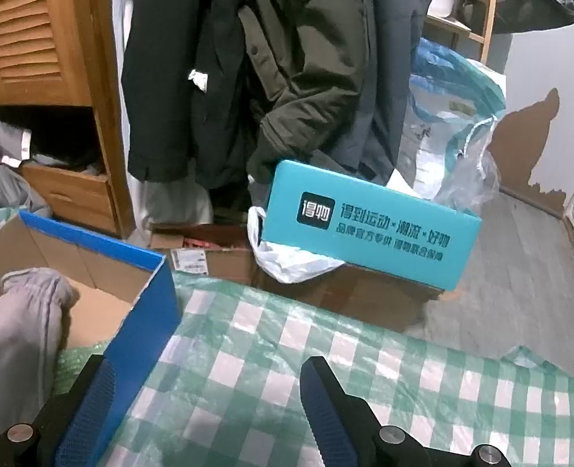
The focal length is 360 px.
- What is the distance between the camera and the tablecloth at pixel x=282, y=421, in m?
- Roughly 0.334 m.
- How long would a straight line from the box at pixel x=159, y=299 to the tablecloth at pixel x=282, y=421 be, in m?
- The distance is about 0.178 m.
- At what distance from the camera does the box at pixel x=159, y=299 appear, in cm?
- Around 31.7 cm.
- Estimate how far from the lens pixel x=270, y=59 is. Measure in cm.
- The depth is 56.2 cm.
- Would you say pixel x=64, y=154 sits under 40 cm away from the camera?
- No
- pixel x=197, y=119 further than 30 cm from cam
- Yes
